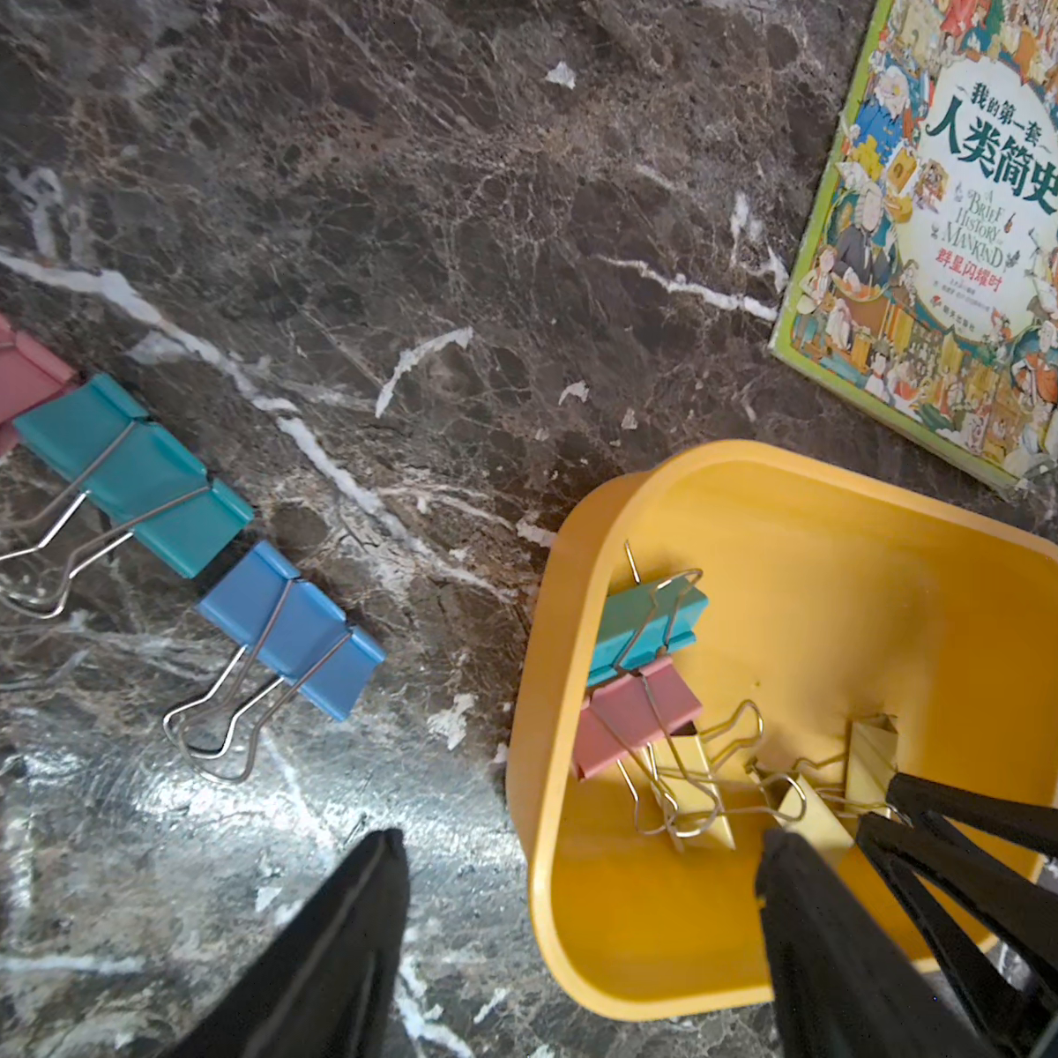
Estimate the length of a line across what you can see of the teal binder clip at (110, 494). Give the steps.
True span ≈ 6.0 cm
Edges: (9, 604), (168, 432)
Apparent span = sqrt((168 - 9)^2 + (604 - 432)^2) = 234 px
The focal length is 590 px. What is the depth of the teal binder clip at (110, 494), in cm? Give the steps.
Depth = focal length * true span / apparent span = 590 * 6.0 / 234 = 15.1 cm
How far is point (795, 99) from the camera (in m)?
0.25
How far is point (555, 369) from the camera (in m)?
0.21
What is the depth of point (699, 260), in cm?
23.5
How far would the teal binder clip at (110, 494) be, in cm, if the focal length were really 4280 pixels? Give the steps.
Depth = focal length * true span / apparent span = 4280 * 6.0 / 234 = 109.7 cm
